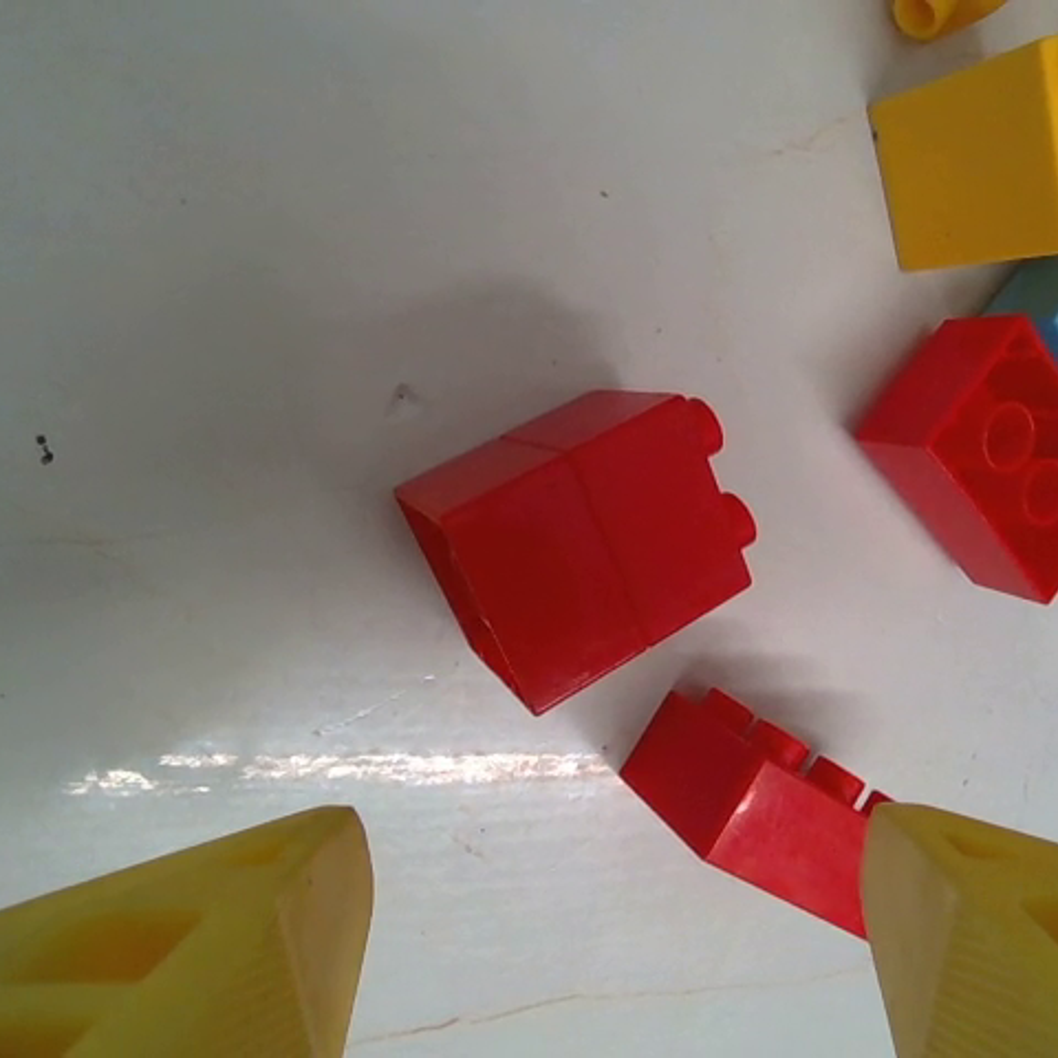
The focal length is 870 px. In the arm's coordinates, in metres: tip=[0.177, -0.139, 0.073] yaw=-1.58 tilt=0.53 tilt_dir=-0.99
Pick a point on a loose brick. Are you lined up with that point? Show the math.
Loose brick: pixel (759, 799)
Spot straight below the gripper: (460, 684)
Error right in the picture ≈ 0.039 m
Error up in the picture ≈ -0.016 m
Picture right, in the arm's axes = (cos(yaw), sin(yaw)) = (cos(-1.58), sin(-1.58)) = (-0.009, -1.000)
Picture up, in the arm's axes = (-sin(yaw), cos(yaw)) = (1.000, -0.009)
Move = error right × picture right + error up × picture up = 0.039 × (-0.009, -1.000) + (-0.016) × (1.000, -0.009) = (-0.016, -0.039) m
Goal = tip + move = (0.177, -0.139) + (-0.016, -0.039) = (0.161, -0.178) m
Length of the move = √((-0.016)² + (-0.039)²) = 0.042 m
Lined up (within 0.02 m)? 0.042 ≥ 0.02, so no
